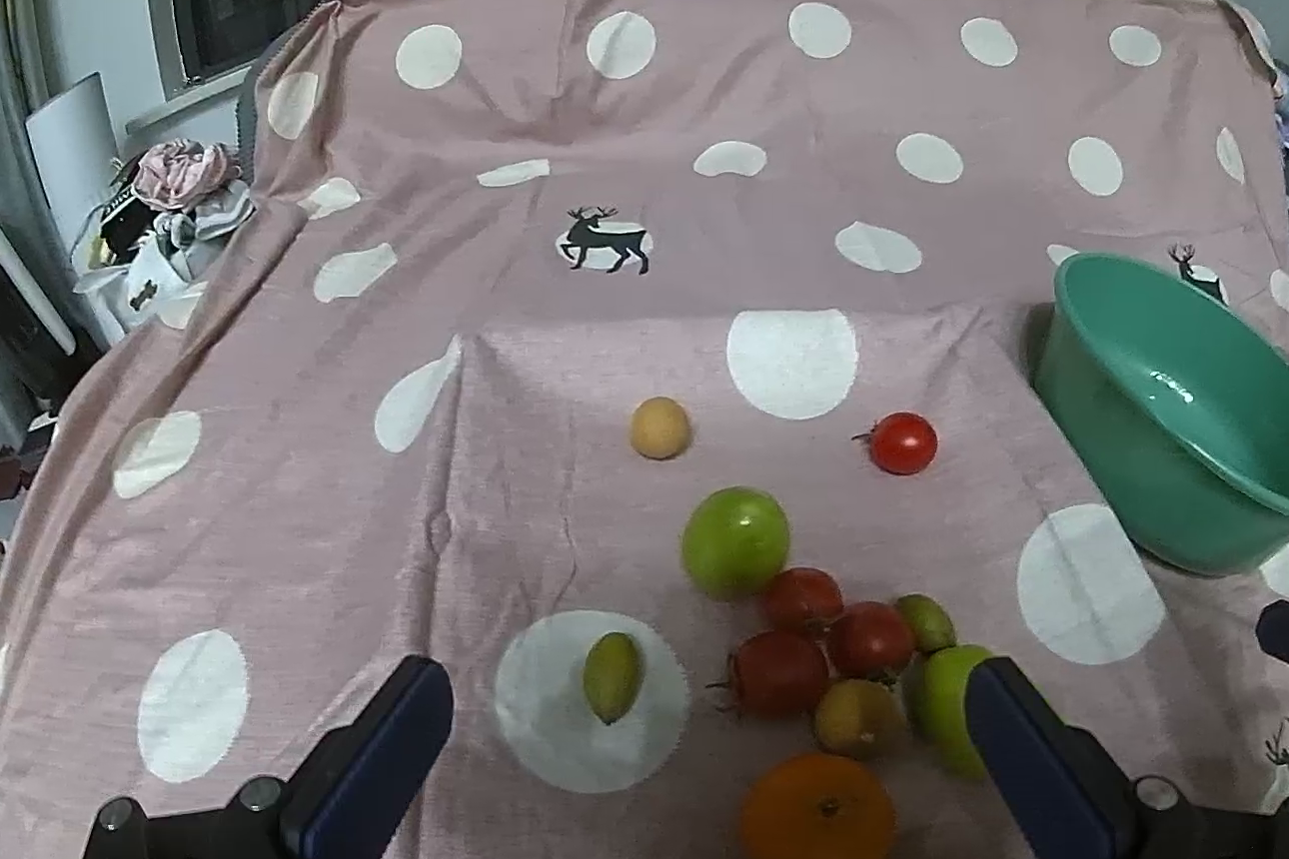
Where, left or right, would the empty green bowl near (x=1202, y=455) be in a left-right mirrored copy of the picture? left
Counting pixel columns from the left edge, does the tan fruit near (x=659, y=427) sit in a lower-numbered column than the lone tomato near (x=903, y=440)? yes
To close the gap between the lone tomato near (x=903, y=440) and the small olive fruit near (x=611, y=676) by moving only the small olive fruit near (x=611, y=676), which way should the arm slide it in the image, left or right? right
